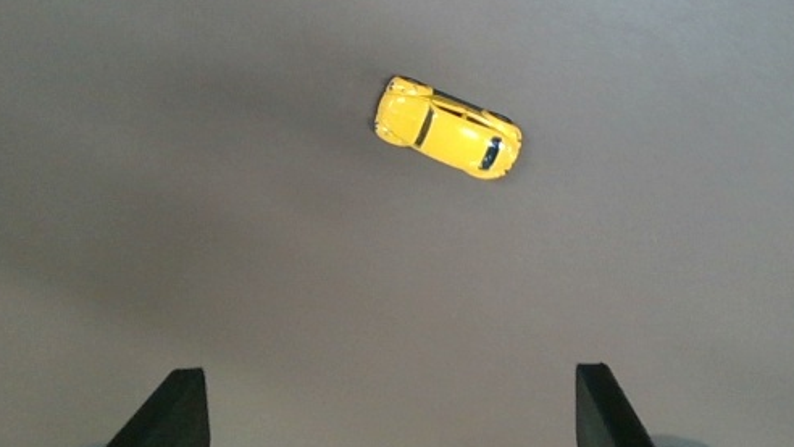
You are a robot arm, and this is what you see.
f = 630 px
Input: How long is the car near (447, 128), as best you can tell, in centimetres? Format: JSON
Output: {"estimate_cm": 10.2}
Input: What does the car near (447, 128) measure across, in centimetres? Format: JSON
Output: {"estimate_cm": 4.3}
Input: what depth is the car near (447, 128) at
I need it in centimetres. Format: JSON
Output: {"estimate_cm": 42.3}
